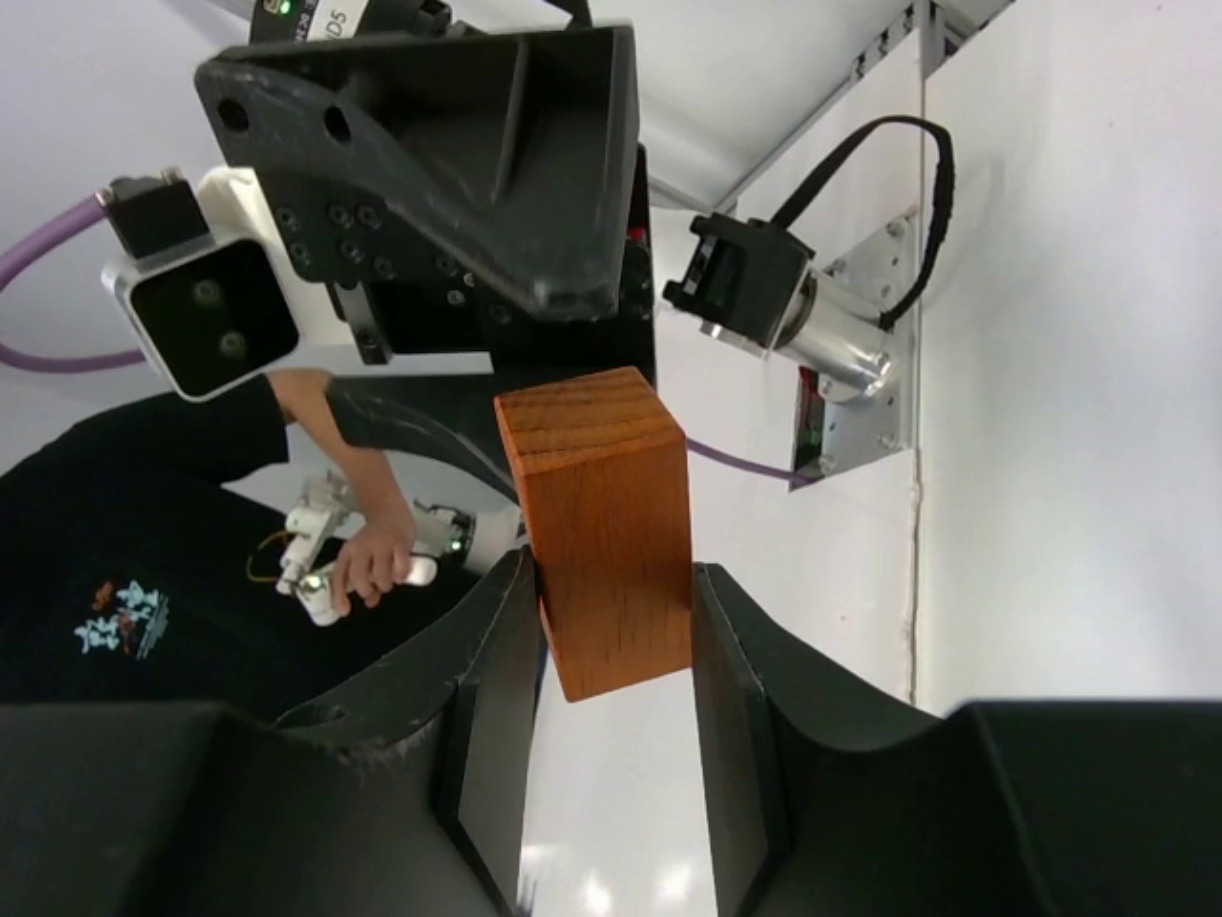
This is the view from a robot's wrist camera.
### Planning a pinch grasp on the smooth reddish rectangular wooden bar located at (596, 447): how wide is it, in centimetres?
2.9 cm or so.

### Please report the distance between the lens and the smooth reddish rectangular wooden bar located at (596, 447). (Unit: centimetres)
Estimated at 13.0 cm.

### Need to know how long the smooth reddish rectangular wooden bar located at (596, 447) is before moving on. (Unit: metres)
around 0.063 m

